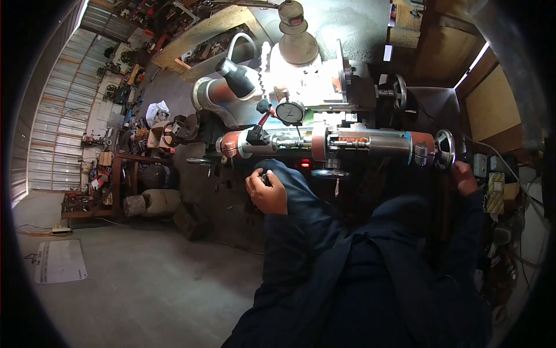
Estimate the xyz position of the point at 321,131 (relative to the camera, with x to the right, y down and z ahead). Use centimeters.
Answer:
(8.6, -10.4, 38.8)

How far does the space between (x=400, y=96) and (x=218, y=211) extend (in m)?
1.418

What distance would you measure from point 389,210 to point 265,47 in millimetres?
590

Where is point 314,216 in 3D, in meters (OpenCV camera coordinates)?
(0.087, 0.108, 0.493)

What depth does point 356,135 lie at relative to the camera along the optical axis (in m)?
0.418

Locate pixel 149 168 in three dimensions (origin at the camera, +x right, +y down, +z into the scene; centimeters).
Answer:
(-135.5, -9.7, 142.6)

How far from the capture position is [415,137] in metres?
0.303

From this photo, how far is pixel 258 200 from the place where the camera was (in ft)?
1.526

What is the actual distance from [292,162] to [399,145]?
493 millimetres

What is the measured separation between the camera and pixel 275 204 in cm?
46.0

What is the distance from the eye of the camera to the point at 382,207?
20.85 inches

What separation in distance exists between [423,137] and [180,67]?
109.0 cm

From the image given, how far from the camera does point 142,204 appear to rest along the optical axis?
122.2cm

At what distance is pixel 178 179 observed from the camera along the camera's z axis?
1607 mm

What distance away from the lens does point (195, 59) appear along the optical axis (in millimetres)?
1686

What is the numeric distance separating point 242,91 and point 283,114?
5.18 inches

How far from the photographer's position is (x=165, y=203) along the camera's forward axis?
4.658 ft
